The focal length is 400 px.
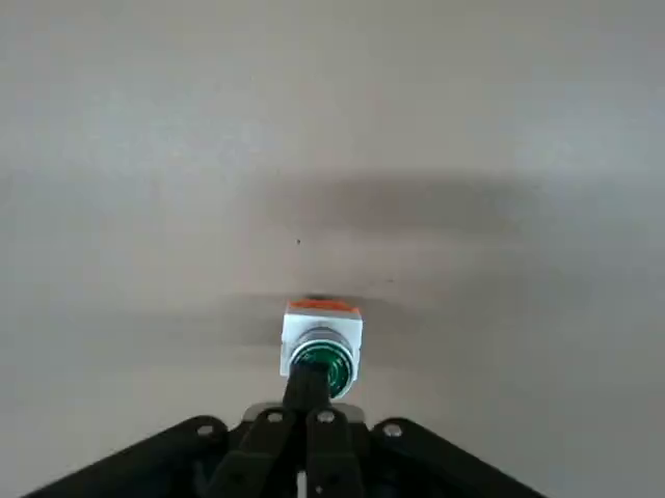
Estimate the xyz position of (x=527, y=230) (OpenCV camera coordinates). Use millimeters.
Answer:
(108, -13, 224)

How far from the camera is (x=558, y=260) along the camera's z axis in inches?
8.99

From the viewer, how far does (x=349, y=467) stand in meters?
0.081

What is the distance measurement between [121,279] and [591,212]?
0.264 m

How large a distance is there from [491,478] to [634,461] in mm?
247

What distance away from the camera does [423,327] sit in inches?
9.16

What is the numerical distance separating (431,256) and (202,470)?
0.562 feet

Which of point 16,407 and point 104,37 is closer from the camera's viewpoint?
point 104,37

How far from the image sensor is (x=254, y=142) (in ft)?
0.690

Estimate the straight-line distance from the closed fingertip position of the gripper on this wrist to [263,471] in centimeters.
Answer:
7.4

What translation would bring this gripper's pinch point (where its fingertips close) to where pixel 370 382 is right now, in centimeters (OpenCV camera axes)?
(3.0, 2.5, 8.2)

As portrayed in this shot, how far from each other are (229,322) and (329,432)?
0.140 metres

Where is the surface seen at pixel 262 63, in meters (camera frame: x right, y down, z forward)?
(-0.036, -0.097, 0.204)

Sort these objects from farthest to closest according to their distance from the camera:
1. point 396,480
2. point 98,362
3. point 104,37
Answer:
point 98,362, point 104,37, point 396,480

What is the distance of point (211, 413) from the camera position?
0.780ft

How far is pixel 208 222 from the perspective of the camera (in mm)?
217

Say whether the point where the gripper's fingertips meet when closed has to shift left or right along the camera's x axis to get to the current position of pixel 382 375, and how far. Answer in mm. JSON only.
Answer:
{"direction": "right", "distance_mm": 37}

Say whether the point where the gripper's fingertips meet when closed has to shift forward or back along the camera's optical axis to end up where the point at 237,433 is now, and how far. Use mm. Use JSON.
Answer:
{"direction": "back", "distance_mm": 51}

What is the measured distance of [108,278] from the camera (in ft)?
0.724

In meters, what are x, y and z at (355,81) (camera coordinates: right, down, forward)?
(0.011, -0.089, 0.207)

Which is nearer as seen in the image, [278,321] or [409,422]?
[409,422]

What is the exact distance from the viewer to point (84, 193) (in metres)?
0.212

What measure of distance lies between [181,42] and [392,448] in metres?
0.206

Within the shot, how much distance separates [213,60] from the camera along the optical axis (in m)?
0.202

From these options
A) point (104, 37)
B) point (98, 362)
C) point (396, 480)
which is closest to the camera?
point (396, 480)

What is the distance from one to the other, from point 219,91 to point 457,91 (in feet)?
0.404

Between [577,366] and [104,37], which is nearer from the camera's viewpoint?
[104,37]
